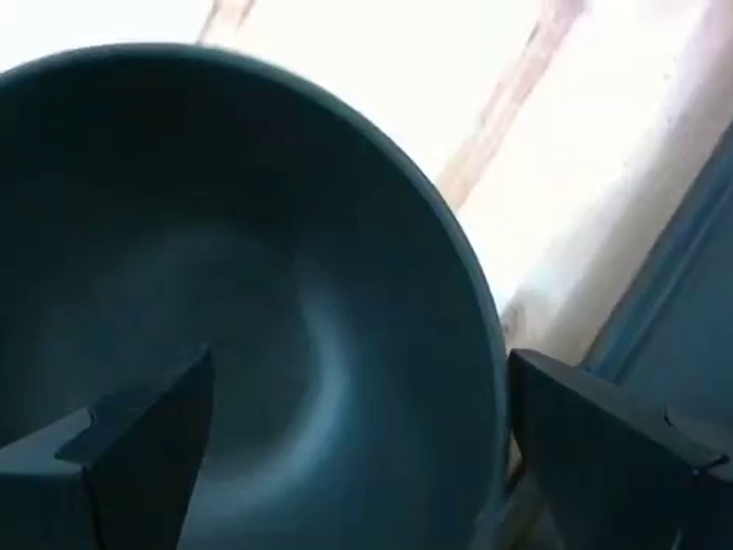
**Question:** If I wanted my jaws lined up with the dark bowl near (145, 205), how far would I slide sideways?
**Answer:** The lateral move that lines the hand up with the dark bowl is 6.3 cm to the left.

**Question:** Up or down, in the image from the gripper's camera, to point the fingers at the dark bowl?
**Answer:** In my own camera frame, to point at the dark bowl I have to go up.

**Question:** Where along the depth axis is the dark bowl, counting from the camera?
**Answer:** From the lens, the dark bowl is about 15.4 cm away.

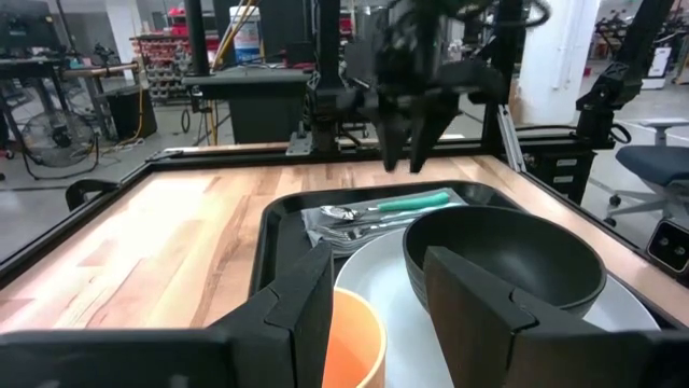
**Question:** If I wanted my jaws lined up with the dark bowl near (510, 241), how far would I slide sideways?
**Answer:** The lateral move that lines the hand up with the dark bowl is 14.9 cm to the right.

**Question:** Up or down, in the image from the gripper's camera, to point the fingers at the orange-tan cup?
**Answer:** In my own camera frame, to point at the orange-tan cup I have to go down.

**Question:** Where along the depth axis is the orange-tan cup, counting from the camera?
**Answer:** From the lens, the orange-tan cup is about 21.6 cm away.

